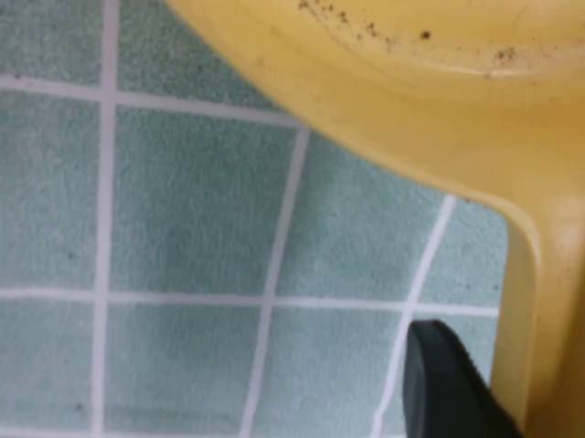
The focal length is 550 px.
What's the camera depth reading for the spot at (123, 387)?

Looks like 14.3 centimetres.

Find which of the spot at (105, 298) and the spot at (135, 57) lies farther from the camera.

The spot at (105, 298) is the more distant one.

Which is nearer in depth, the spot at (122, 57) or the spot at (368, 209)?

Closer: the spot at (122, 57)

Taking depth into account, what's the distance between the spot at (46, 198) and the spot at (32, 231)?

Looks like 0.9 centimetres.

Depth estimate for the spot at (46, 198), please.

The spot at (46, 198) sits about 11.5 centimetres away.

the depth at the spot at (32, 231)?

Looks like 11.8 centimetres.

